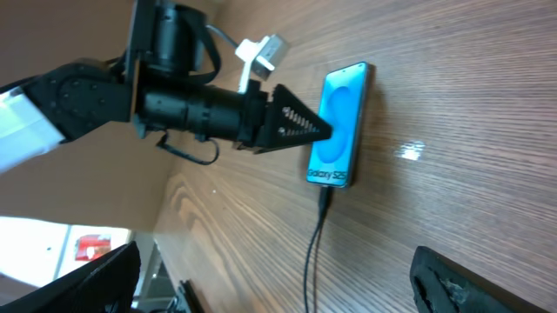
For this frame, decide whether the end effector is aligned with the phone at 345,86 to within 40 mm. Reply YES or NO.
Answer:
NO
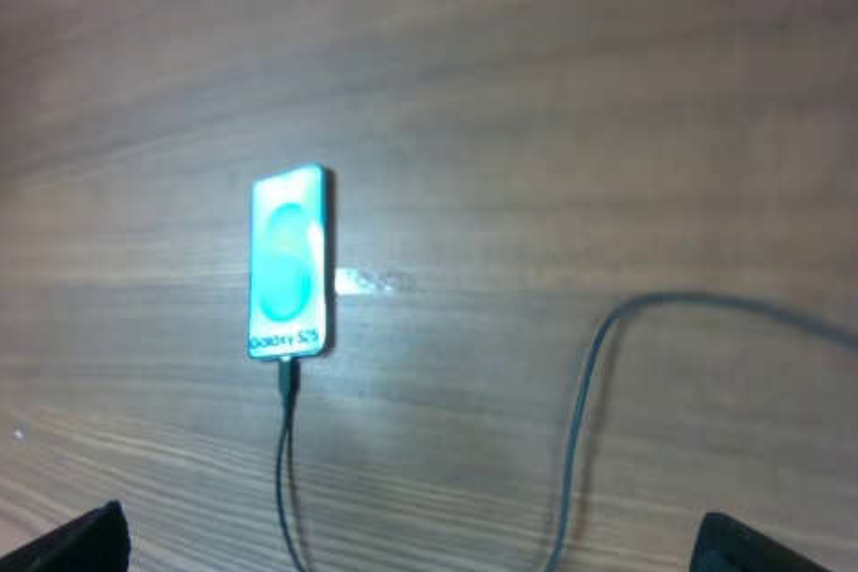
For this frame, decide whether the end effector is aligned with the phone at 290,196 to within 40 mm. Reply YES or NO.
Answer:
NO
